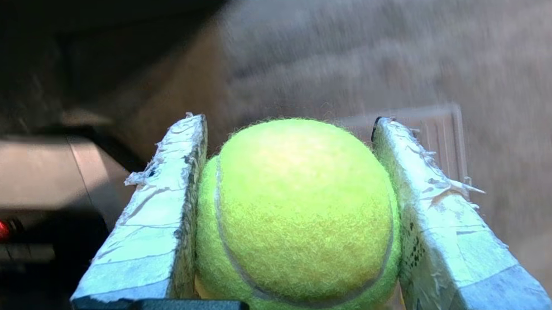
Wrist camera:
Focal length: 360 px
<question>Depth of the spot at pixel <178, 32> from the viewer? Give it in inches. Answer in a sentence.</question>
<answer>Looking through the camera, the spot at pixel <178, 32> is about 26.3 in away.</answer>
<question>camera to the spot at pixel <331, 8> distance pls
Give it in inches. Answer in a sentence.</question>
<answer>Along the camera's viewing axis, the spot at pixel <331, 8> is 26.8 in out.</answer>
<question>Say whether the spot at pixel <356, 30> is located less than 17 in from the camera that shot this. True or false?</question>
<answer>false</answer>
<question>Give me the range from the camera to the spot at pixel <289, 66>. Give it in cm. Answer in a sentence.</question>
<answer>The camera is separated from the spot at pixel <289, 66> by 68.5 cm.</answer>
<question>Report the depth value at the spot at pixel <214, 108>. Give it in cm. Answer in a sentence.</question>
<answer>From the lens, the spot at pixel <214, 108> is about 68.5 cm away.</answer>
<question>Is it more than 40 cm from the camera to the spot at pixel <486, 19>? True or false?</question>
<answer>true</answer>
